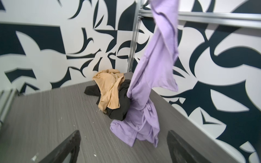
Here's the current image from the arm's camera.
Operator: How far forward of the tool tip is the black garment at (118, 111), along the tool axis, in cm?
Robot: About 20.1 cm.
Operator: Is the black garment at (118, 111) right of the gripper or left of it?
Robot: Left for the black garment at (118, 111).
